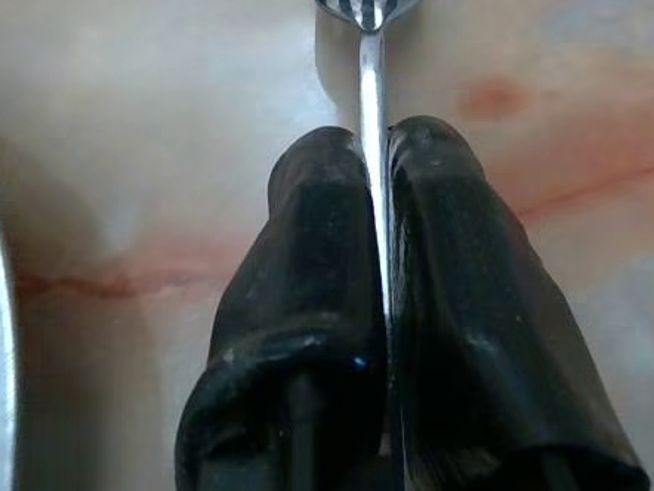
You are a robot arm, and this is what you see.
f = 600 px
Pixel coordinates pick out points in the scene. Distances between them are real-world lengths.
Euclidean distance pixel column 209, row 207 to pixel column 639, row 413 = 83 millimeters
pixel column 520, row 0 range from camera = 125 millimeters
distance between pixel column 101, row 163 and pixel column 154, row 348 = 38 millimeters
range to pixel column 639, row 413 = 98 millimeters
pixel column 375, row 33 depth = 113 millimeters
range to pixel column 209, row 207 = 111 millimeters
